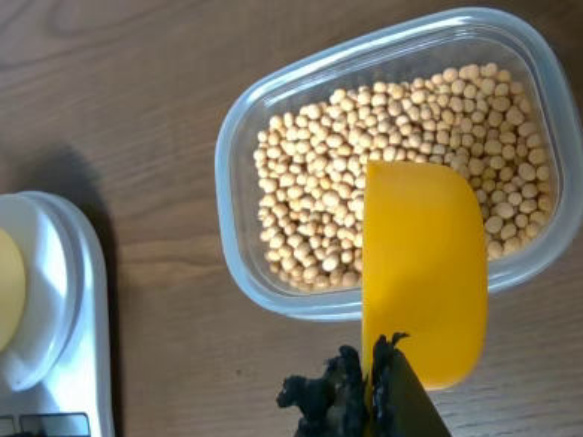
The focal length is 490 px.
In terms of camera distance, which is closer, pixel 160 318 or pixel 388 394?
pixel 388 394

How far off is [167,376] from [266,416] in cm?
7.9

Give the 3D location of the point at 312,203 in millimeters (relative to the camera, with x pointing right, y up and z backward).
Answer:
(11, 7, -237)

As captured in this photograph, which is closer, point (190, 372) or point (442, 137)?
point (442, 137)

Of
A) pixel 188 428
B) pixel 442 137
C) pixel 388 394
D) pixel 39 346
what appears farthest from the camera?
pixel 39 346

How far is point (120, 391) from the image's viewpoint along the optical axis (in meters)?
0.352

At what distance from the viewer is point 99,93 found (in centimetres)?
40.6

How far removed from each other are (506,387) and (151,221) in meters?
0.256

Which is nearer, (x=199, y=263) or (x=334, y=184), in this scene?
(x=334, y=184)

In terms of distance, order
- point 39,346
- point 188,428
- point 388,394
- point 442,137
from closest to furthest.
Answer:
point 388,394, point 442,137, point 188,428, point 39,346

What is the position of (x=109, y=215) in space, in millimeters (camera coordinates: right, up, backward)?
(-134, 2, -380)

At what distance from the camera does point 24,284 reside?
346 millimetres

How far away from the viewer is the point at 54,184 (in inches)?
16.32

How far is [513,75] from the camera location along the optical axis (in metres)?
0.203

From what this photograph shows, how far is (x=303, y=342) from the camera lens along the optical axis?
0.946 ft

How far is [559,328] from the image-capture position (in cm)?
22.2

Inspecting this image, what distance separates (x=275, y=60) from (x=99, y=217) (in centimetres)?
17.9

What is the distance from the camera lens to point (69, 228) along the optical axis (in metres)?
0.357

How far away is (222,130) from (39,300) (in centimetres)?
19.2

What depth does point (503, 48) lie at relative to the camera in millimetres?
197

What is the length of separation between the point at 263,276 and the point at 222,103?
0.160 metres

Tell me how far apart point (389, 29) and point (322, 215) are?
90 millimetres

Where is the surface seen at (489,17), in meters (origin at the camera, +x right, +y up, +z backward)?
(0.082, 0.083, -0.191)
